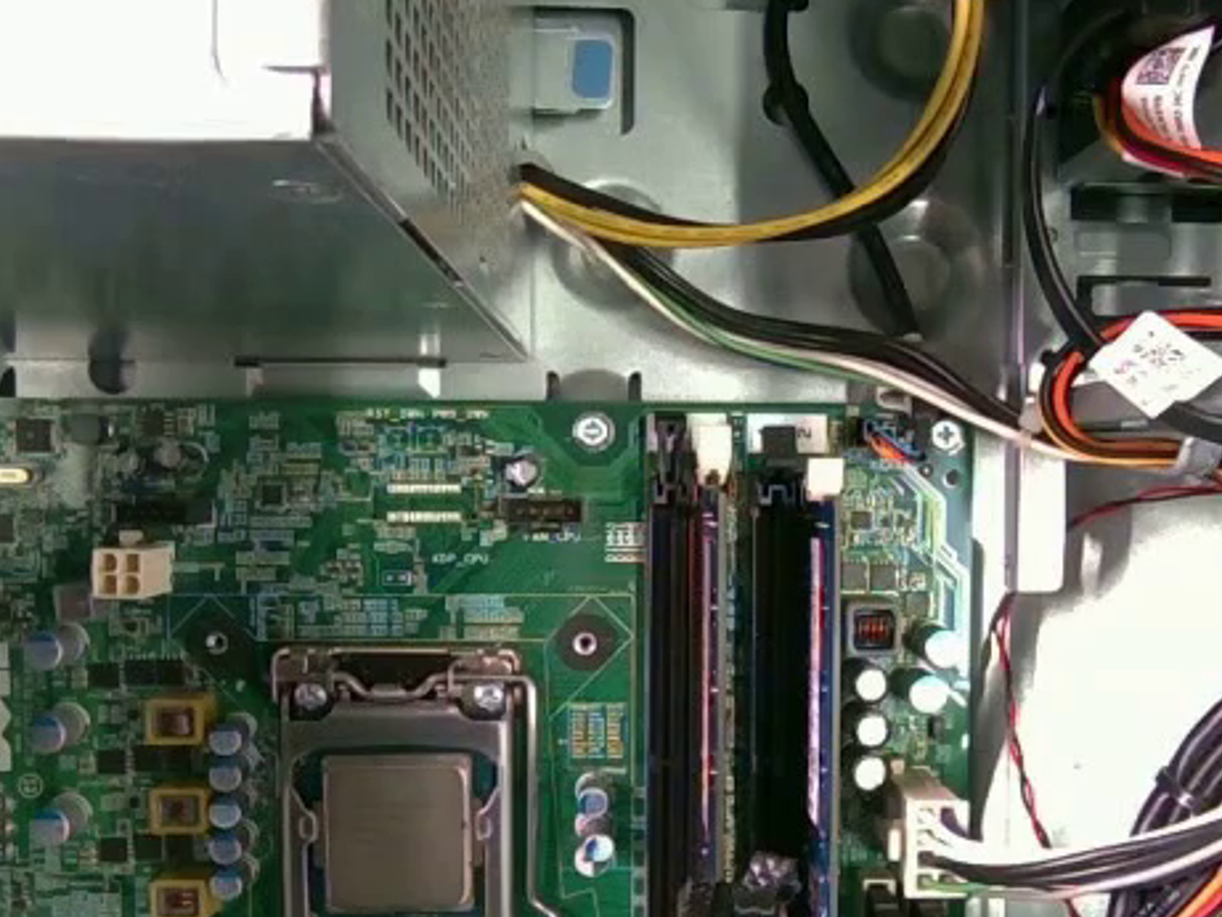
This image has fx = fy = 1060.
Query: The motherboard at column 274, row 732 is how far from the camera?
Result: Around 21.4 centimeters.
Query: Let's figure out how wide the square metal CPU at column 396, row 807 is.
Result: Just about 3.0 centimeters.
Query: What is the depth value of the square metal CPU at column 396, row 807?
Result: It's 21.0 centimeters away.
